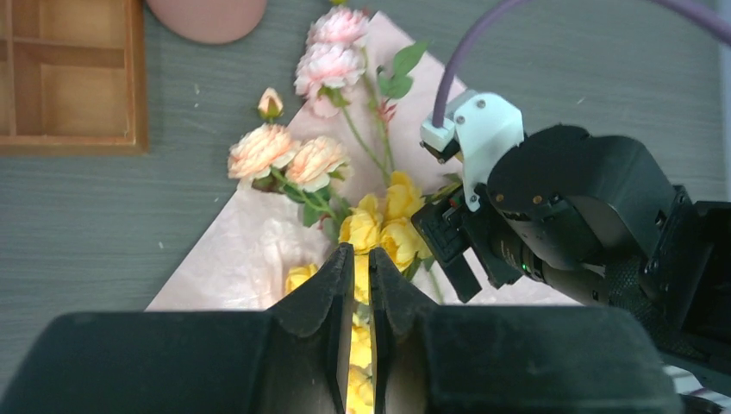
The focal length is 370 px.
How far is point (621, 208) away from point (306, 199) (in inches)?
11.79

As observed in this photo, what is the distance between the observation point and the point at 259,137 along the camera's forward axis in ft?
1.157

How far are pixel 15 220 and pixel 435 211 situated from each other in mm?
378

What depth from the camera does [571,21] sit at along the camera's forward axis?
56.0 cm

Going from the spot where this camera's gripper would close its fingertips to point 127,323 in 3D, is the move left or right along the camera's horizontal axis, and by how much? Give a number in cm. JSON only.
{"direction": "left", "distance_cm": 1.9}

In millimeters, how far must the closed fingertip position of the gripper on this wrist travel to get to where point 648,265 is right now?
132

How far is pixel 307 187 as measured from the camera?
38.8 cm

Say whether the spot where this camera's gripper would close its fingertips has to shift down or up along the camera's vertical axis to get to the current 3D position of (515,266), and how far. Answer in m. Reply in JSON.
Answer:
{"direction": "down", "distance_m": 0.024}

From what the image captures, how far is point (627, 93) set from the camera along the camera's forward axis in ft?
1.917

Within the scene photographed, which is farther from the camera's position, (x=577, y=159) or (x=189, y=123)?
(x=189, y=123)

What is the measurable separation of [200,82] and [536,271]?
368mm

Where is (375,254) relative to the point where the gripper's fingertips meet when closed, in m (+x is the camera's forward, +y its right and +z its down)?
(-0.014, 0.006, -0.002)

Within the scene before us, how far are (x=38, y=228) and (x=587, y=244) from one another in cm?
44.3

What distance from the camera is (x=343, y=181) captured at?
0.428m

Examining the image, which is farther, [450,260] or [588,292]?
[450,260]

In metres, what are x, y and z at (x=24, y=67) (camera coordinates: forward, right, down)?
(0.321, -0.296, -0.123)

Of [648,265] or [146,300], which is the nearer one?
[648,265]

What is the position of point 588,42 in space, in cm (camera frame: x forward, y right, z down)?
(56.7, 34.3, -25.7)

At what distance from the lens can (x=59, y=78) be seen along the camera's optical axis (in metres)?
0.350

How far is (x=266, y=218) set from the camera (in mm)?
402

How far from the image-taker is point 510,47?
520 millimetres

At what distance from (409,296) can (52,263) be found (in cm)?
39.4

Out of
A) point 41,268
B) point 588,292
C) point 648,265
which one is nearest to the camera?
point 648,265

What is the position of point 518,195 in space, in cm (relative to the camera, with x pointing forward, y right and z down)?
(18.1, 7.5, -0.7)

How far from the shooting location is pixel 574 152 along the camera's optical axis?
0.170 metres

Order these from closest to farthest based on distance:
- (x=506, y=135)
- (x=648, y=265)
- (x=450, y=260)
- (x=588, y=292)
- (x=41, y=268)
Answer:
(x=648, y=265) < (x=588, y=292) < (x=506, y=135) < (x=450, y=260) < (x=41, y=268)

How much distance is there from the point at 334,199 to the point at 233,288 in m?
0.143
